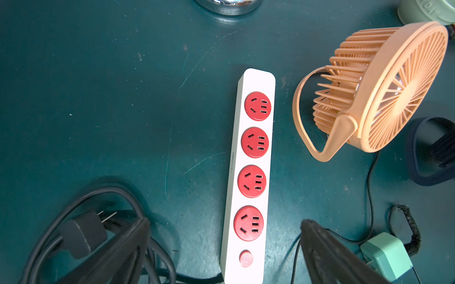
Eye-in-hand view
With x increasing toward the image's left edge, which of the orange desk fan or the power strip has the larger x?
The power strip
In the unaltered camera image, is the orange desk fan to the left or right of the gripper?
Right
If y coordinates were measured upward from the bottom edge of the photo, which of the power strip or the orange desk fan would have the smaller y?
The power strip
